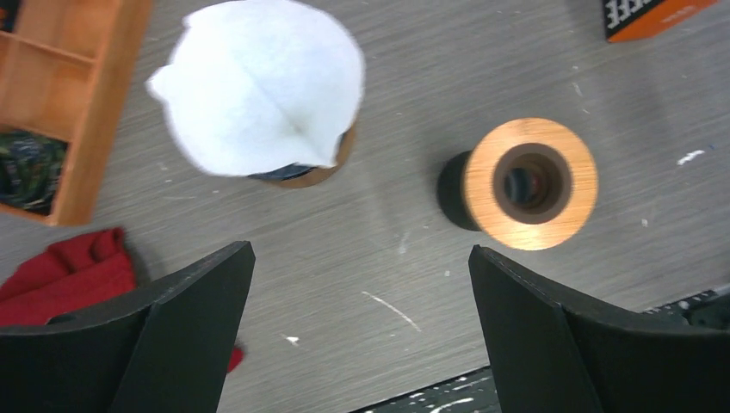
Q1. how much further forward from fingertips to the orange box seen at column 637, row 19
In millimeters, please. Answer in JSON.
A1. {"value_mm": 305}

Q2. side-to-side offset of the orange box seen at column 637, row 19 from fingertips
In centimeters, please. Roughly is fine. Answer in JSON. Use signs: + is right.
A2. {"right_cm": 28}

